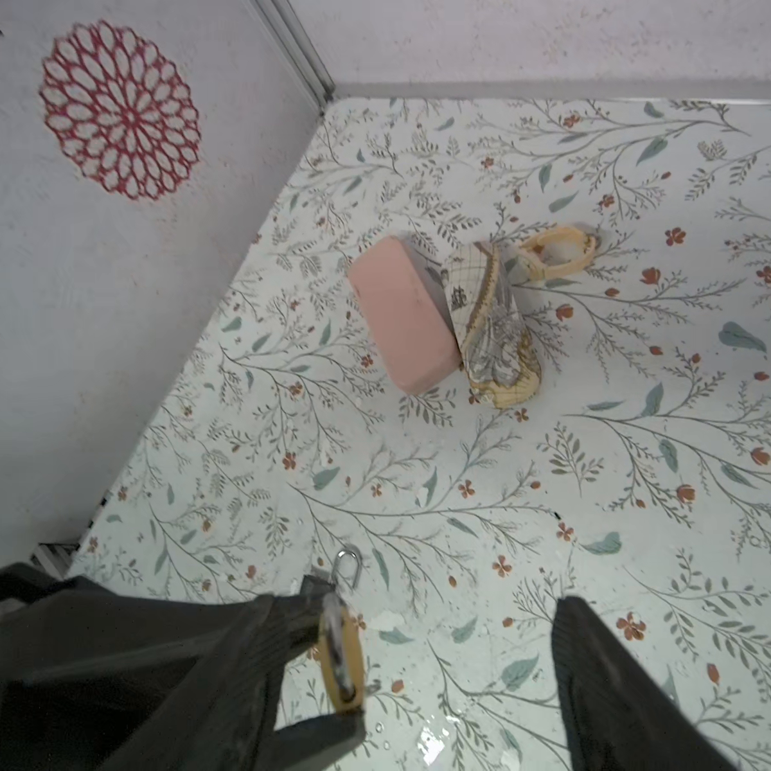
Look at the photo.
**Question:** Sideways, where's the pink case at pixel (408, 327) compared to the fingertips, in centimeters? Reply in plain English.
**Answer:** Approximately 0.7 centimeters to the left.

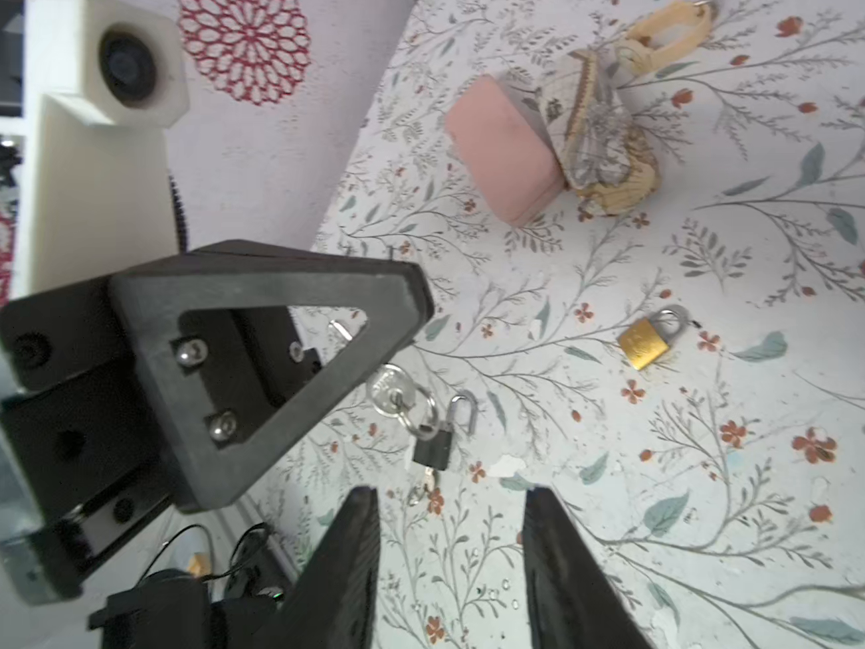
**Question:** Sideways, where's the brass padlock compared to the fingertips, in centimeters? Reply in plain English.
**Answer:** Approximately 12.6 centimeters to the right.

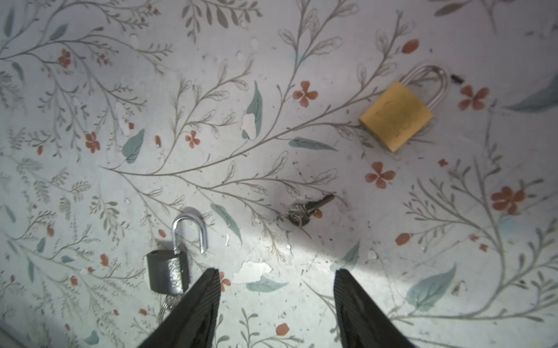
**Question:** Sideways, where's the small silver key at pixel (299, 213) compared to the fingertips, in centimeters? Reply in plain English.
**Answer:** Approximately 1.6 centimeters to the right.

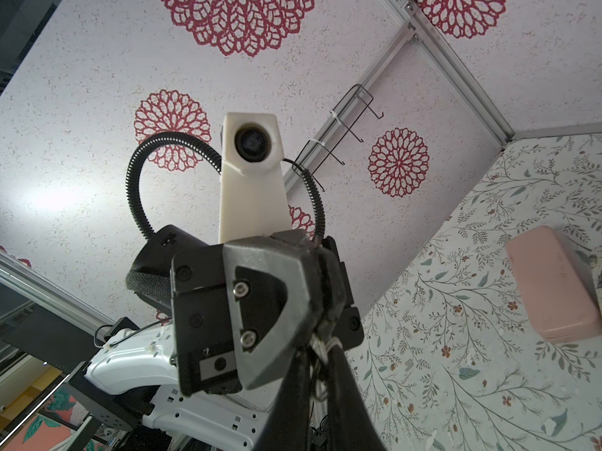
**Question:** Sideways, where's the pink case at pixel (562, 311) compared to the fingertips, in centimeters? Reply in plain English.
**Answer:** Approximately 30.3 centimeters to the right.

